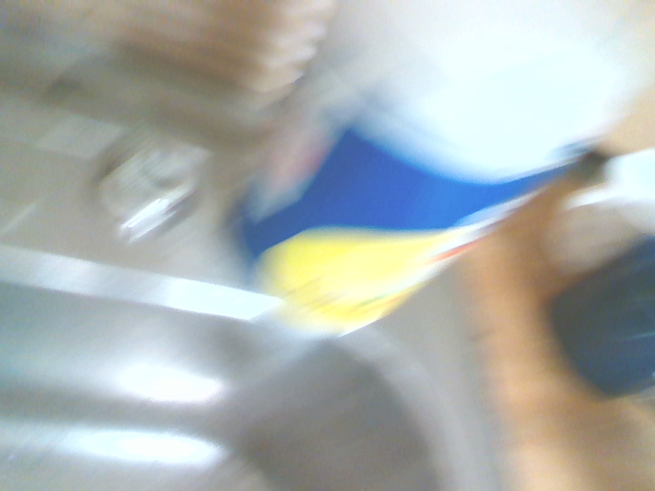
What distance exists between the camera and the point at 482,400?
1.189 ft

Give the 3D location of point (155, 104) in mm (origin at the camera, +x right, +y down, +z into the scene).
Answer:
(-99, -77, 355)

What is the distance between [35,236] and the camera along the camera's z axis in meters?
0.290

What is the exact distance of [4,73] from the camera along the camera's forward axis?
319 millimetres

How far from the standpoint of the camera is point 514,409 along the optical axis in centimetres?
37.0

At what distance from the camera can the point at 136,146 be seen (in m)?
0.337

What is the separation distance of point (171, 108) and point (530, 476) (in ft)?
0.957

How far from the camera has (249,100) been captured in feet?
1.282

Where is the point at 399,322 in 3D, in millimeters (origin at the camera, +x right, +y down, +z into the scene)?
(42, 49, 364)

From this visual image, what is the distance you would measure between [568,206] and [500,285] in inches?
4.75

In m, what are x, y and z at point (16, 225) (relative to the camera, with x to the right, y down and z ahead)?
(-0.144, -0.007, 0.289)

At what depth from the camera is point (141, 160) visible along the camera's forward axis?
335mm

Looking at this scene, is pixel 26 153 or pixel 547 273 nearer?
pixel 26 153

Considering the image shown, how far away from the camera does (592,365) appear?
0.412m

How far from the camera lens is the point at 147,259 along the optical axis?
0.309m

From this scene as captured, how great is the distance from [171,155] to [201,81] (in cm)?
6.2

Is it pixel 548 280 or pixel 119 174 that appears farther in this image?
pixel 548 280

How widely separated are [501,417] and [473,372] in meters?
0.030

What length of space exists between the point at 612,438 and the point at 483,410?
10.2cm

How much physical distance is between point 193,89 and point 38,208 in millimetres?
121
